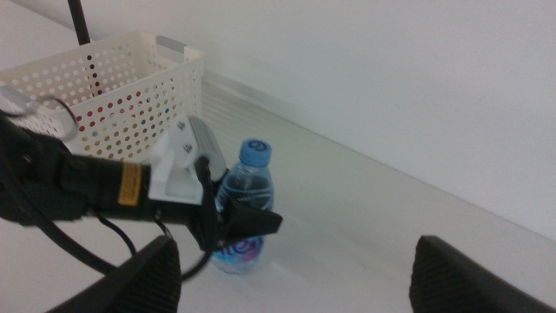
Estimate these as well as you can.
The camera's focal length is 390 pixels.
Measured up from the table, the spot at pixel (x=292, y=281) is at 0cm.
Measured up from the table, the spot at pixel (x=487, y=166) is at 7cm.
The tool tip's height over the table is 31cm.
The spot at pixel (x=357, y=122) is 6cm above the table.
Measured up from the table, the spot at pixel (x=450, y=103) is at 14cm.
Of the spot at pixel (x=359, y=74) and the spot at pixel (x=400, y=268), the spot at pixel (x=400, y=268) is lower.
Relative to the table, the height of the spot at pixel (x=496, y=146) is 11cm.
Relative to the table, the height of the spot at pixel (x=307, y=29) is 19cm.
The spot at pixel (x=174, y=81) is 12cm above the table.
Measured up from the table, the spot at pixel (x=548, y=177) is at 9cm.
